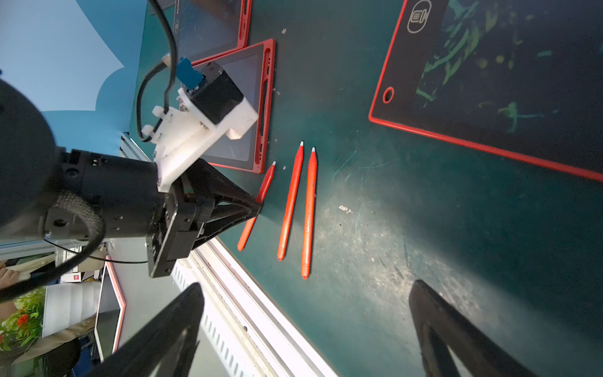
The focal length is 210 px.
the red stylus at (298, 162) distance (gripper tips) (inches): 5.3
